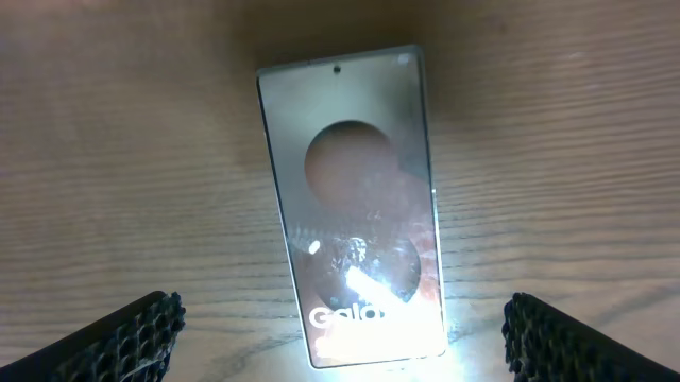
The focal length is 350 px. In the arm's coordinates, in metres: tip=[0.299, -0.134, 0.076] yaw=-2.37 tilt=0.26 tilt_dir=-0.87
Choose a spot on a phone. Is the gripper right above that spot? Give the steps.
Phone: at (351, 202)
Where the gripper would land: (337, 233)
Error right in the image ≈ 0.007 m
Error up in the image ≈ 0.016 m
Image right, in the arm's axes = (cos(yaw), sin(yaw)) = (cos(-2.37), sin(-2.37)) = (-0.717, -0.697)
Image up, in the arm's axes = (-sin(yaw), cos(yaw)) = (0.697, -0.717)
Move = error right × image right + error up × image up = 0.007 × (-0.717, -0.697) + 0.016 × (0.697, -0.717) = (0.006, -0.016) m
Target = tip + move = (0.299, -0.134) + (0.006, -0.016) = (0.305, -0.150) m
Length of the move = √(0.006² + (-0.016)²) = 0.017 m
Lined up (within 0.02 m)? 0.017 < 0.02, so yes
